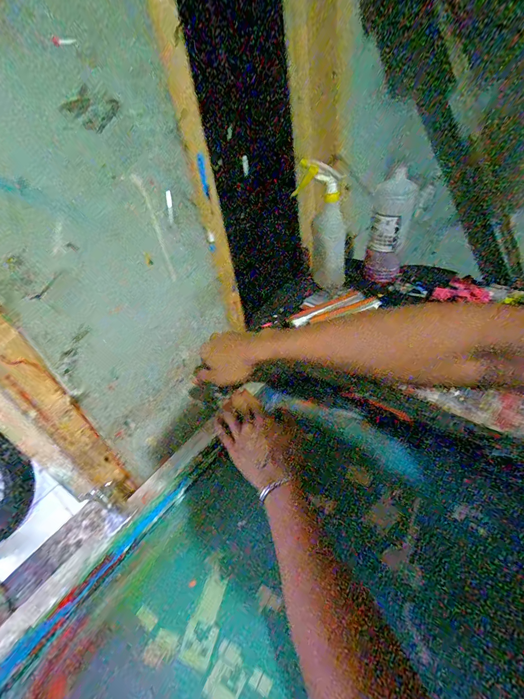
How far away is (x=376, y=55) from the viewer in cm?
43.0

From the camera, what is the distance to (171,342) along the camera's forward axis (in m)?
0.55

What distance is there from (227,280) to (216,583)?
1.486 ft

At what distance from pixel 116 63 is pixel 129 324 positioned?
11.92 inches

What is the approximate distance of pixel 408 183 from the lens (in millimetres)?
609

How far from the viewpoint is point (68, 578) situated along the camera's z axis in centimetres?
35.2

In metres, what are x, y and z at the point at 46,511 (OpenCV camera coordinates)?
(-0.748, 0.562, 1.139)

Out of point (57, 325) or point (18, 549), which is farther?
point (18, 549)

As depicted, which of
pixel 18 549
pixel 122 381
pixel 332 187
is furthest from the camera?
pixel 18 549

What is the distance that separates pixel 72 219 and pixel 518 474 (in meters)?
0.59

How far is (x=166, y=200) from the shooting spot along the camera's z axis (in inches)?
18.11

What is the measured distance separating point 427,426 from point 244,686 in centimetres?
34.1

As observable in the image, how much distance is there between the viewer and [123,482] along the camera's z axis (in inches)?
22.12

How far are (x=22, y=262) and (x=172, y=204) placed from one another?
20.7cm

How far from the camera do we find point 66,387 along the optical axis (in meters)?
0.43

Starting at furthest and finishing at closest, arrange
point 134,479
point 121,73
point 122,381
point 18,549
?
point 18,549 > point 134,479 > point 122,381 > point 121,73

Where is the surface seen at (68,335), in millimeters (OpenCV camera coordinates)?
(-244, -17, 415)

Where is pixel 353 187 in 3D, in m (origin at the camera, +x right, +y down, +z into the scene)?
(0.185, -0.329, 0.668)

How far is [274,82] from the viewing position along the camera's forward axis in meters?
0.60

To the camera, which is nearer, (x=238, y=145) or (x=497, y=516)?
(x=497, y=516)

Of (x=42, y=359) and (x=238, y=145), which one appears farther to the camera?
(x=238, y=145)

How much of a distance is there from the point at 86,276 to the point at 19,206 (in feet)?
0.31

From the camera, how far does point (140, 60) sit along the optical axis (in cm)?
37.9
